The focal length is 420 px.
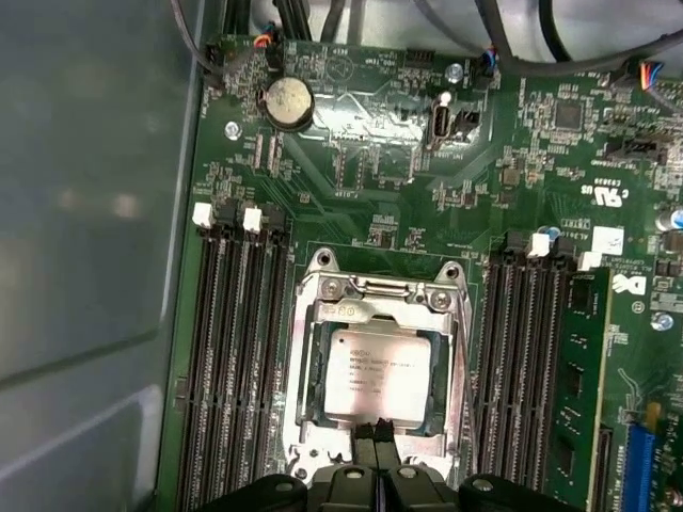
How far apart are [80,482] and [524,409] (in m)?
0.170

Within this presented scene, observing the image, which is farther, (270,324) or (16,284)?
(270,324)

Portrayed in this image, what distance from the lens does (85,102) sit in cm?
11.6

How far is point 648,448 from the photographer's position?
17.1 centimetres

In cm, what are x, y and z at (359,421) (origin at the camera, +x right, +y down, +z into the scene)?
(0.8, 6.7, 17.6)

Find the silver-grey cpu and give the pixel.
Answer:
[377, 370]

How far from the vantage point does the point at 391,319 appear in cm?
17.8

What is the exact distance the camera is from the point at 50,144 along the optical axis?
10.5 centimetres

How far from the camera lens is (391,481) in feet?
0.356

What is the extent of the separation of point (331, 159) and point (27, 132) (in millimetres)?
113

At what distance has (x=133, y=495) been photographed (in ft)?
0.582

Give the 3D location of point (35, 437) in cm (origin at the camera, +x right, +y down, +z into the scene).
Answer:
(-8.1, 4.7, 11.1)

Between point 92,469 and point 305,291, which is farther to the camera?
point 305,291

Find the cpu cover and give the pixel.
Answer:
[301,374]

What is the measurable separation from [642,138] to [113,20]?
8.23 inches

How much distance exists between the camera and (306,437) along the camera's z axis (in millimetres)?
179

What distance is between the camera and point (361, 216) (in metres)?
0.185

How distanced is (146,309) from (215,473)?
7.8 centimetres

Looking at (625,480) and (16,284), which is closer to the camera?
(16,284)
